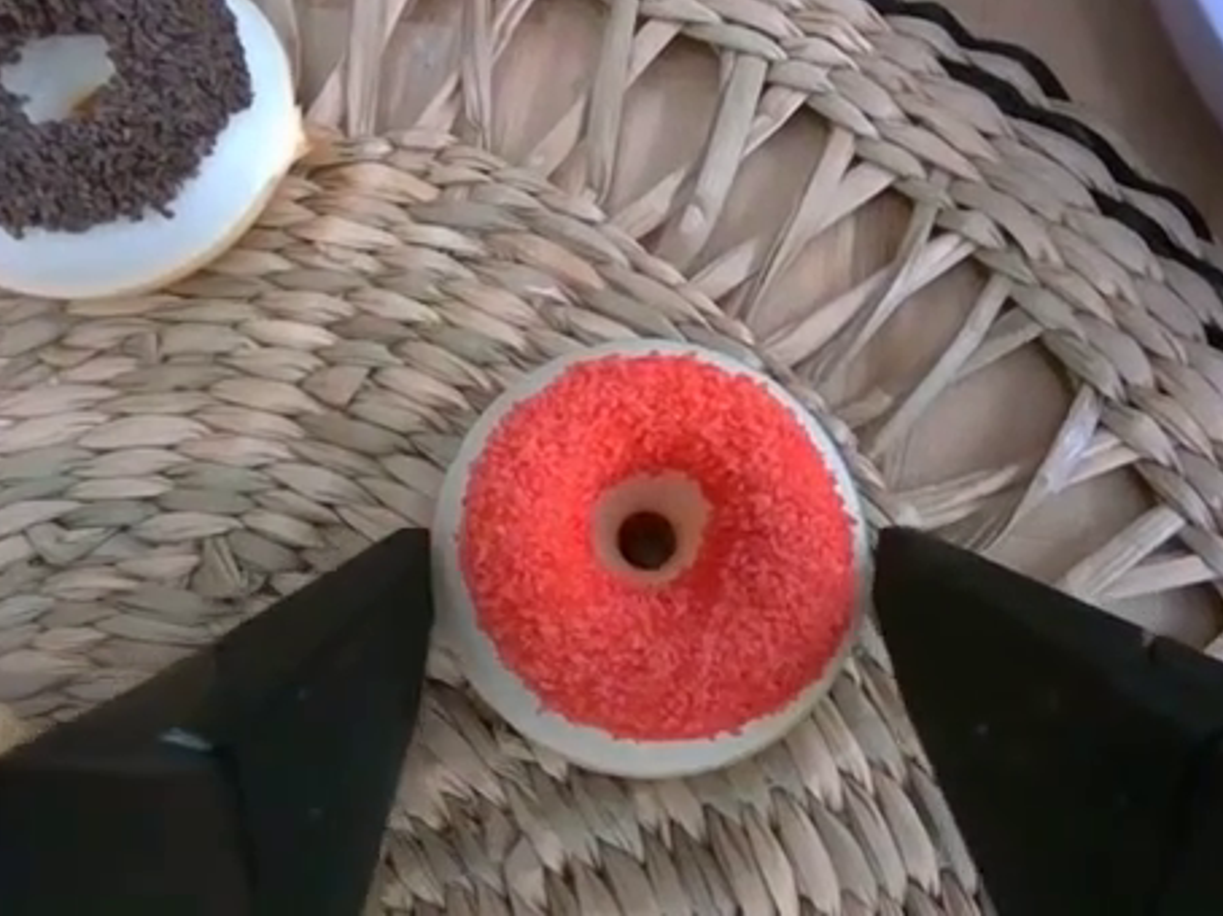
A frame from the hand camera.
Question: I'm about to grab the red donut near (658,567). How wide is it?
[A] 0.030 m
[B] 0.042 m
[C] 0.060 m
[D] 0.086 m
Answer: [B]

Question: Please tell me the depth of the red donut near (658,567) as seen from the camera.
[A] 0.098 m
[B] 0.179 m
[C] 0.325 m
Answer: [A]

